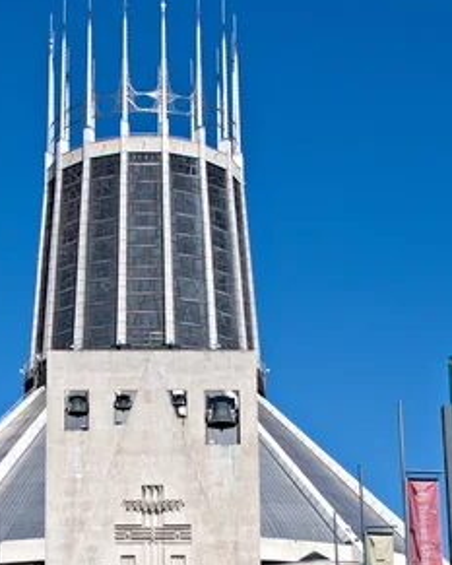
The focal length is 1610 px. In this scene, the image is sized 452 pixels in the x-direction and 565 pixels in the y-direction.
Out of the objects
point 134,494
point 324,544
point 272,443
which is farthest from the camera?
point 272,443

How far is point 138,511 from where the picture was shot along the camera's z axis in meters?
45.5

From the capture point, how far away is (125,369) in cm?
4841

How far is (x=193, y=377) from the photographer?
48364mm

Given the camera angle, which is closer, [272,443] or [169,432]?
[169,432]

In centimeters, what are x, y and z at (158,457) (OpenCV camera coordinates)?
(-196, 504, 4630)

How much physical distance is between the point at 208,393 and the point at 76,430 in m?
4.11

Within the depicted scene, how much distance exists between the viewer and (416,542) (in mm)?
29230

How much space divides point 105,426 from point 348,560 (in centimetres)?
1559

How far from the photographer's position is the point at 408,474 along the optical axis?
1185 inches

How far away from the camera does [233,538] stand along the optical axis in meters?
45.9

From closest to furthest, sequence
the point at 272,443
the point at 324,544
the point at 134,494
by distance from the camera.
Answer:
the point at 134,494 → the point at 324,544 → the point at 272,443

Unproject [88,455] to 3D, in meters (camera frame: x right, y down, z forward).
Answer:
(-4.07, 5.10, 47.33)

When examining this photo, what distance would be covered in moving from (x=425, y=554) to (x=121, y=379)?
20318 mm

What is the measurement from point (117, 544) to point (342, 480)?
2870cm

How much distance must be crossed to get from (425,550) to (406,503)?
964 millimetres

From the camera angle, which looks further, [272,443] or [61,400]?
[272,443]

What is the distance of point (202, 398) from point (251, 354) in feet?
7.58

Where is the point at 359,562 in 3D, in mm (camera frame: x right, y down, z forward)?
(4783, 9983, 57441)

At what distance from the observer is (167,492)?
150 feet

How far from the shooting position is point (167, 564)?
148 feet

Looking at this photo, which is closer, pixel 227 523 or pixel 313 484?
pixel 227 523

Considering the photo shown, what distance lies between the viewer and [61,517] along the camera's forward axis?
1826 inches
